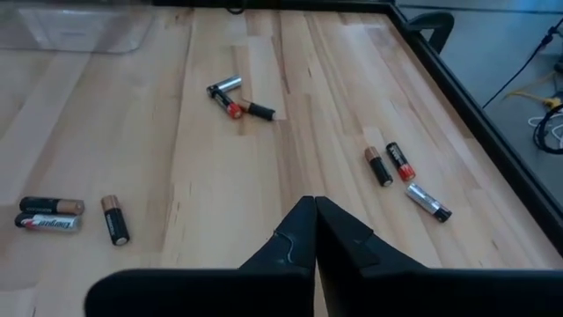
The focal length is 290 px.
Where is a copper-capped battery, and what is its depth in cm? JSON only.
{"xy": [33, 205], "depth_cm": 25.2}
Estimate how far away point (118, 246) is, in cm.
24.9
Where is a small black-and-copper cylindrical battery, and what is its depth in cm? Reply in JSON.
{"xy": [110, 202], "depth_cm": 26.1}
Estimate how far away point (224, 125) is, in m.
0.35
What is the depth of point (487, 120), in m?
0.38
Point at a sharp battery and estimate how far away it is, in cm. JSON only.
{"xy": [398, 158], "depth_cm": 33.0}
